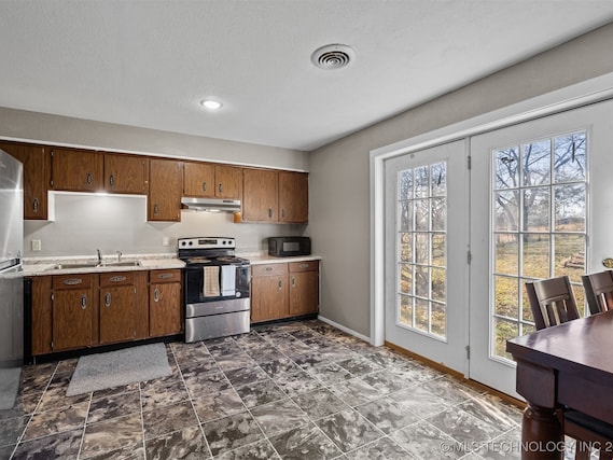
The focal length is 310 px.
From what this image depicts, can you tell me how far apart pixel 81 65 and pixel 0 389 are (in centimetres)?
210

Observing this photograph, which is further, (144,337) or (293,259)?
(293,259)

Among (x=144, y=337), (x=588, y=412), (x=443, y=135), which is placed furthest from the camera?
(x=144, y=337)

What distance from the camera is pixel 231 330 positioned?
3.76 m

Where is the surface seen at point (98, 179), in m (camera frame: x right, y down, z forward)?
(-2.30, -0.56, 3.35)

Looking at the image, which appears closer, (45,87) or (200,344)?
(45,87)

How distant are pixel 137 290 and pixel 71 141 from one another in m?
1.72

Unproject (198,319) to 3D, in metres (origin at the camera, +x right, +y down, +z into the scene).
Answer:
(-1.25, 1.04, 3.57)

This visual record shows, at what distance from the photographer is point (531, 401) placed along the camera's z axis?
3.42 ft

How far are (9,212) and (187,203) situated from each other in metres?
2.08

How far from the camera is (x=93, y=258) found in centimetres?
355

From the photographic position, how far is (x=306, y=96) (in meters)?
2.75

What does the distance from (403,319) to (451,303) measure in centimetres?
63

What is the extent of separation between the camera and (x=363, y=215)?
3.66 meters

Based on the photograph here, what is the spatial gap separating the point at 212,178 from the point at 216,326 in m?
1.85

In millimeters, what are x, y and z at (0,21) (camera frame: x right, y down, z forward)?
(-1732, -1183, 1688)

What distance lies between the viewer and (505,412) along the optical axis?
2.23 m

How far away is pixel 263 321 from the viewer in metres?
4.09

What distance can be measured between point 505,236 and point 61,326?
403cm

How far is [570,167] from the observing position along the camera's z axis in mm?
2094

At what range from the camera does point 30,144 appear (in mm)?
3042

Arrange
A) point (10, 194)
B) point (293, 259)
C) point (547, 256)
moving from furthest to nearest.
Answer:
point (293, 259), point (547, 256), point (10, 194)
